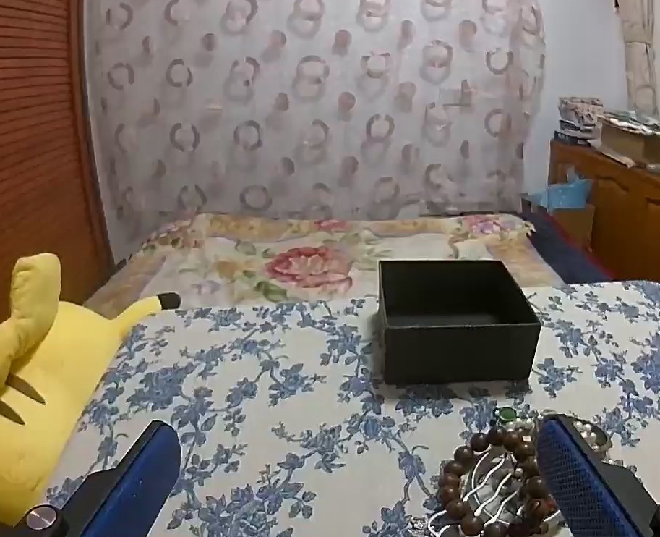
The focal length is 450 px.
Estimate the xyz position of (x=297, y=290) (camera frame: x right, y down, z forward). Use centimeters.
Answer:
(-8.3, 5.6, 113.4)

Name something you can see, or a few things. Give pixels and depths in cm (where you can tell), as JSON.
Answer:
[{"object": "flowered bed", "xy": [332, 258], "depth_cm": 132.3}, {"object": "small green stone", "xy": [505, 415], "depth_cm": 30.4}, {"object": "brown wooden bead bracelet", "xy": [494, 482]}, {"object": "yellow plush toy", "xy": [21, 406], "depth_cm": 45.9}]

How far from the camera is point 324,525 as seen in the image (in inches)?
9.29

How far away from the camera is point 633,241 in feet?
5.106

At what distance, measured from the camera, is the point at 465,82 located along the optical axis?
2032mm

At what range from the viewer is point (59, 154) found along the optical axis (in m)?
1.035

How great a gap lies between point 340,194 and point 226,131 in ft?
2.168

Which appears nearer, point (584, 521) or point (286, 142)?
point (584, 521)

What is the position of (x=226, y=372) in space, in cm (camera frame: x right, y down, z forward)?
(-9.3, 9.1, 38.2)

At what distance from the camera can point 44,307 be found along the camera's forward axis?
1.821 feet

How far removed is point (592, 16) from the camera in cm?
188.0

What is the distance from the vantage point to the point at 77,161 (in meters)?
1.136

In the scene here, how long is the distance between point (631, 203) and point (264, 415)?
6.036 feet

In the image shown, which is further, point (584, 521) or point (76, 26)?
point (76, 26)

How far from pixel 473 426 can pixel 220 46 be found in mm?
2110

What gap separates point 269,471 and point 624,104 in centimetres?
271.9

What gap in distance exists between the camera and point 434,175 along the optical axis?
223.0 cm

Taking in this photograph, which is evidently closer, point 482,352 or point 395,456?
point 395,456
